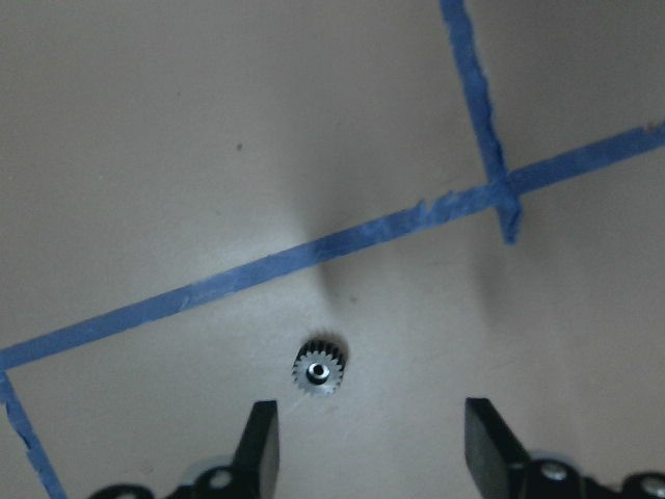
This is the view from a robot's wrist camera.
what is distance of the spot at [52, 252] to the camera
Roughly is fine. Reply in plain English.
Around 21 cm.
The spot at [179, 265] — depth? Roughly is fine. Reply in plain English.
Its depth is about 21 cm.
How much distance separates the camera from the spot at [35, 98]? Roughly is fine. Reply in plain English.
Maybe 20 cm.
